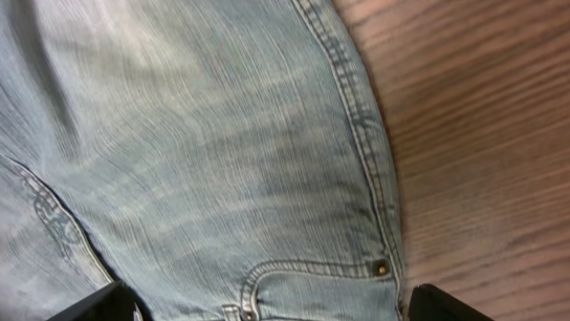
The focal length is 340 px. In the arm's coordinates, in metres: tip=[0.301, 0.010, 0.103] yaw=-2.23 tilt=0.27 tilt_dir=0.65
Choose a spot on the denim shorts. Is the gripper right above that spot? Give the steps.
Denim shorts: pixel (165, 158)
Where the gripper would land: (321, 170)
Gap right in the picture ≈ -0.104 m
Gap up in the picture ≈ -0.003 m
Picture right, in the arm's axes = (cos(yaw), sin(yaw)) = (cos(-2.23), sin(-2.23)) = (-0.612, -0.790)
Picture up, in the arm's axes = (-sin(yaw), cos(yaw)) = (0.790, -0.612)
Move = gap right × picture right + gap up × picture up = -0.104 × (-0.612, -0.790) + (-0.003) × (0.790, -0.612) = (0.061, 0.084) m
Goal = tip + move = (0.301, 0.010) + (0.061, 0.084) = (0.362, 0.094) m
Length of the move = √(0.061² + 0.084²) = 0.104 m
Lined up (within 0.02 m)? 0.104 ≥ 0.02, so no
